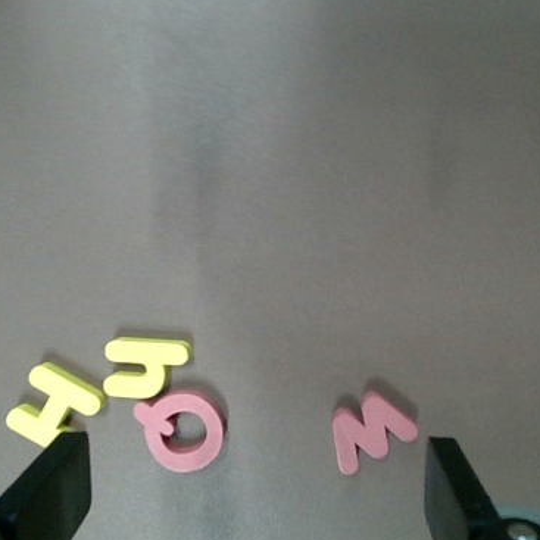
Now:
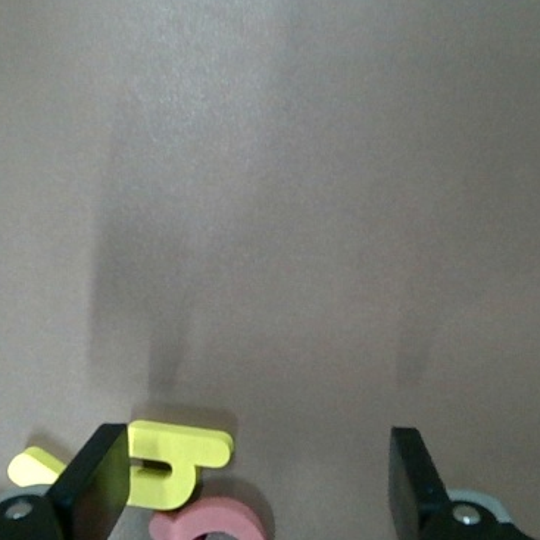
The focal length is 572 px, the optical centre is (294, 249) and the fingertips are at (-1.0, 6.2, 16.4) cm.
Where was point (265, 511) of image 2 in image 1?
[219, 394]
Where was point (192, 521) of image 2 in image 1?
[164, 405]
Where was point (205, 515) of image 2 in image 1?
[174, 400]
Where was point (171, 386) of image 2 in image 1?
[145, 311]
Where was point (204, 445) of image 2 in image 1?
[170, 351]
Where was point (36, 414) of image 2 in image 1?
[45, 338]
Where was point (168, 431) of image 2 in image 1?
[143, 343]
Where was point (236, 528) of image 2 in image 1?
[197, 409]
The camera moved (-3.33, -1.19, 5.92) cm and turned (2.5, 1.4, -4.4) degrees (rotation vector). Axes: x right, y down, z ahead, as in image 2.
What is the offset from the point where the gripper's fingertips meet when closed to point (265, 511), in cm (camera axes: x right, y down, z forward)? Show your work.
Same point in image 1: (219, 394)
Lens distortion: small
With the camera's turn undone = (219, 394) rotated by (-2.5, -1.4, 4.4) degrees = (192, 415)
Parallax in y = 415 - 511 = -96 px
Pixels from centre = 415 - 249 = 166 px
Depth = (focal length * move down - pixels from centre * move ahead) / parallax = (572 * (-1.19) - 166 * 5.92) / (-96) = (-680.68 - 982.72) / (-96) = -1663.4 / (-96) = 17.3 cm
Right of the camera = (x - centre x) * depth / focal length = (265 - 294) * 17.3 / 572 = -0.9 cm
Down from the camera = (y - centre y) * depth / focal length = (511 - 249) * 17.3 / 572 = 7.9 cm
From the fingertips = (right, down, depth) - fingertips = (-0.9, 7.9, 17.3) - (-1.0, 6.2, 16.4) = (0.1, 1.7, 0.9) cm
Between the fingers? no
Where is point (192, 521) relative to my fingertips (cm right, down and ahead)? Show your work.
Same point in image 1: (164, 405)
Lens distortion: small
With the camera's turn undone = (164, 405) rotated by (-2.5, -1.4, 4.4) degrees = (135, 422)
Parallax in y = 422 - 521 = -99 px
Pixels from centre = 422 - 249 = 173 px
Depth = (focal length * move down - pixels from centre * move ahead) / parallax = (572 * (-1.19) - 173 * 5.92) / (-99) = (-680.68 - 1024.16) / (-99) = -1704.84 / (-99) = 17.2 cm
Right of the camera = (x - centre x) * depth / focal length = (192 - 294) * 17.2 / 572 = -3.1 cm
Down from the camera = (y - centre y) * depth / focal length = (521 - 249) * 17.2 / 572 = 8.2 cm
From the fingertips = (right, down, depth) - fingertips = (-3.1, 8.2, 17.2) - (-1.0, 6.2, 16.4) = (-2.1, 2.0, 0.8) cm
Between the fingers? no
